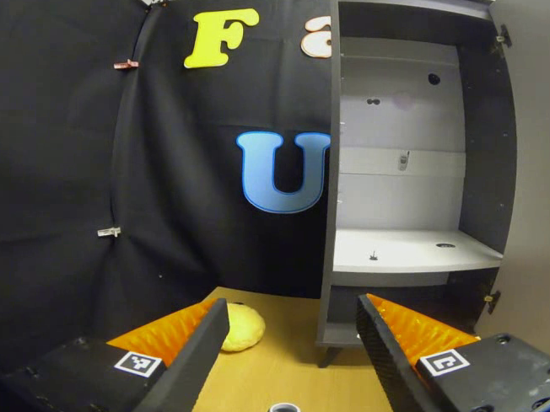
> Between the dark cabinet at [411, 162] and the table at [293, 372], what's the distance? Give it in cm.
A straight line from the dark cabinet at [411, 162] to the table at [293, 372] would be 64.9 cm long.
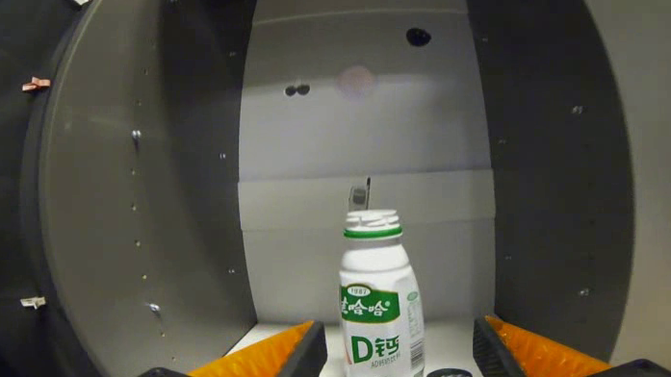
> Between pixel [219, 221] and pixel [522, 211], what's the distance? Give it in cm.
A straight line from pixel [219, 221] to pixel [522, 211] would be 34.3 cm long.
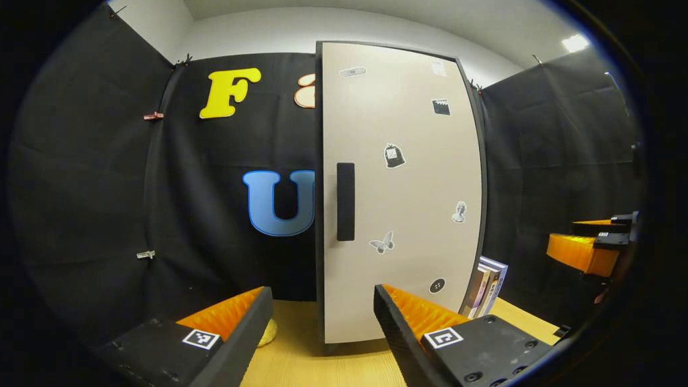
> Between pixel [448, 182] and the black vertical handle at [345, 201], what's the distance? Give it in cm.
A straight line from pixel [448, 182] to the black vertical handle at [345, 201] would be 21.1 cm long.
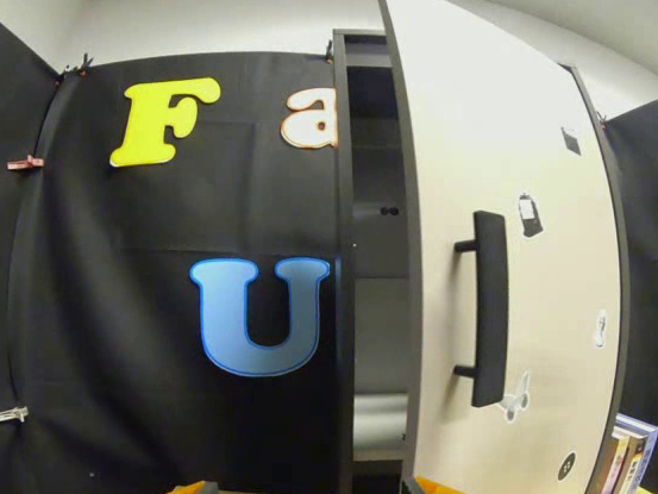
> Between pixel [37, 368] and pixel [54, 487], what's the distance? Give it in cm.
A straight line from pixel [37, 368] to pixel [54, 487] would be 37.7 cm long.
